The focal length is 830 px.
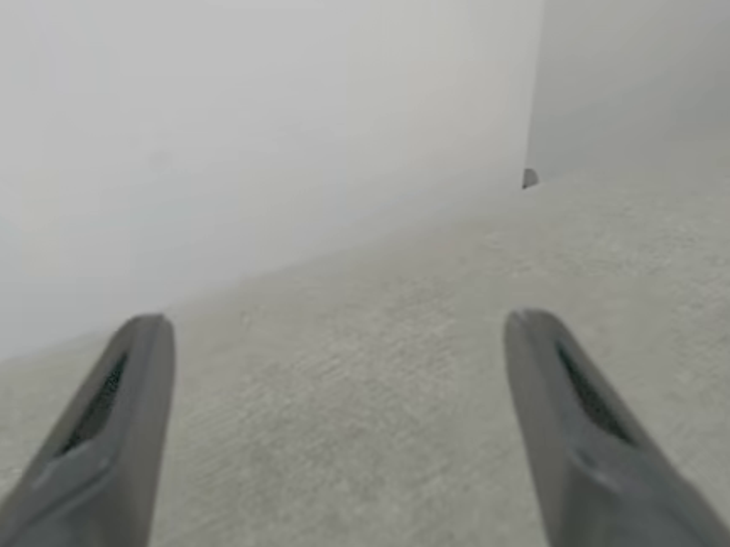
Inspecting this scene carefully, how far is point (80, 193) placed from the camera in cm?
43.8

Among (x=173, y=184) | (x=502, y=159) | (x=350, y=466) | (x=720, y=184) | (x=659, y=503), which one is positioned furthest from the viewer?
(x=502, y=159)

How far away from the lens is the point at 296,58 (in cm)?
49.5

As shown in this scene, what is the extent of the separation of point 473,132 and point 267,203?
0.191 m

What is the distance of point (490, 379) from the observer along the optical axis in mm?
238

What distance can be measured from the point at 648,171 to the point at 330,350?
0.207m

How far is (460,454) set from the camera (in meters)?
0.211

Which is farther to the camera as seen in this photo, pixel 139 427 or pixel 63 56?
pixel 63 56

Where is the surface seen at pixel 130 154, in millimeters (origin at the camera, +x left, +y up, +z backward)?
(127, 66, -448)

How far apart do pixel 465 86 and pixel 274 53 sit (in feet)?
0.580

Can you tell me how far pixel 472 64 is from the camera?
1.981ft

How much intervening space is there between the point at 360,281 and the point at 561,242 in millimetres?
81

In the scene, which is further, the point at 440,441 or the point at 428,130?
the point at 428,130

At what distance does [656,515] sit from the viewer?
0.075m

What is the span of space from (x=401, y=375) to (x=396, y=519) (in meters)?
0.056

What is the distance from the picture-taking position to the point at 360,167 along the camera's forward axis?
56.5cm

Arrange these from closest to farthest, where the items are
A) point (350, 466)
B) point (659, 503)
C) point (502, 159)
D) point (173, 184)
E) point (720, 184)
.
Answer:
point (659, 503), point (350, 466), point (720, 184), point (173, 184), point (502, 159)

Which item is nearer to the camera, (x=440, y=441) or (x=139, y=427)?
(x=139, y=427)

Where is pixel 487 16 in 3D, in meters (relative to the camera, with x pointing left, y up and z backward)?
(-0.088, 0.188, -0.595)

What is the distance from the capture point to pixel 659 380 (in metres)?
0.237

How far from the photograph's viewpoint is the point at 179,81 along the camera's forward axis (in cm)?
45.1

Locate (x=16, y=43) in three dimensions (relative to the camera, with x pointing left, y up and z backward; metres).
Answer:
(0.166, 0.111, -0.386)

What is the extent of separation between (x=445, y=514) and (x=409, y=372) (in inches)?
2.22
